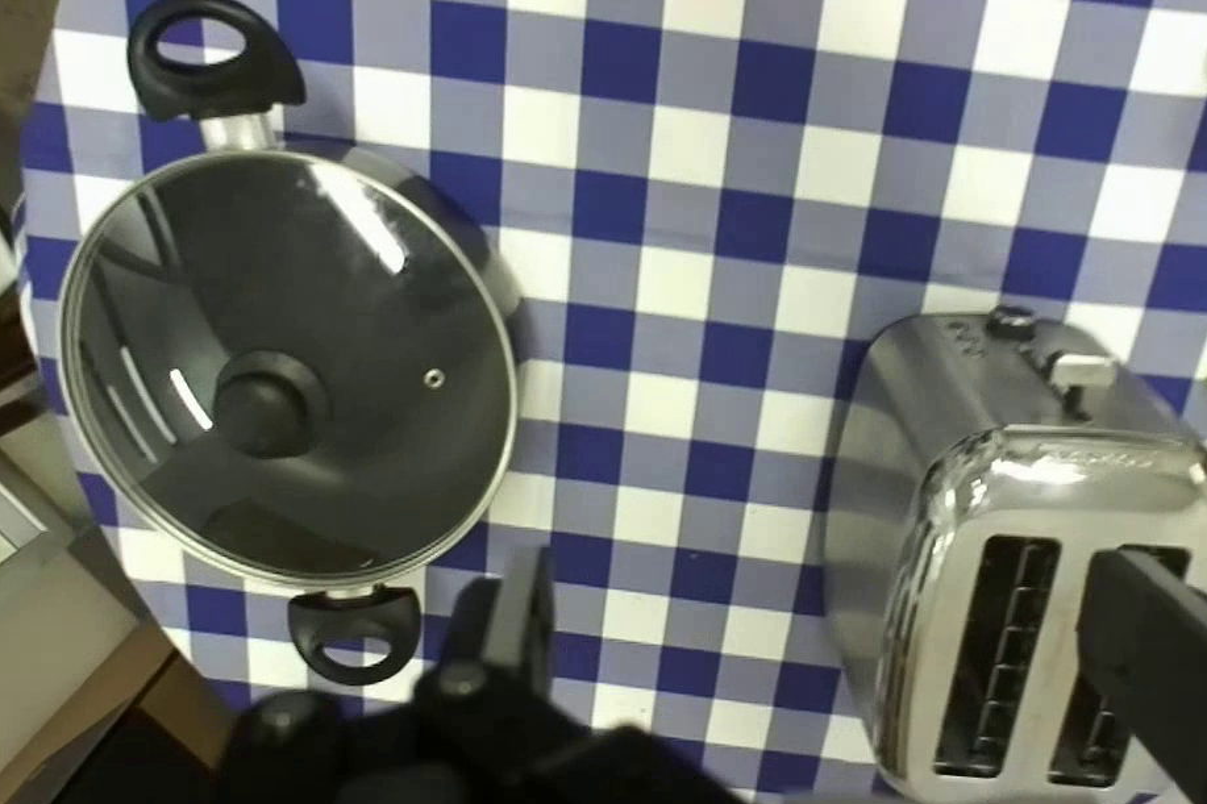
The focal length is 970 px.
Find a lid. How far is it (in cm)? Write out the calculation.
Pixel: (288, 357)
Endpoints: (63, 368), (511, 368)
Size in the image = 511 − 63 = 448 px
True size ≈ 24.2 cm
Distance from the camera = focal length × true size / size in the image = 970 × 24.2 / 448 = 52.4 cm
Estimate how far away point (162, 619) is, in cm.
69.6
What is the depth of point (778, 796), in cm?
73.0
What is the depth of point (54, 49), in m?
0.551
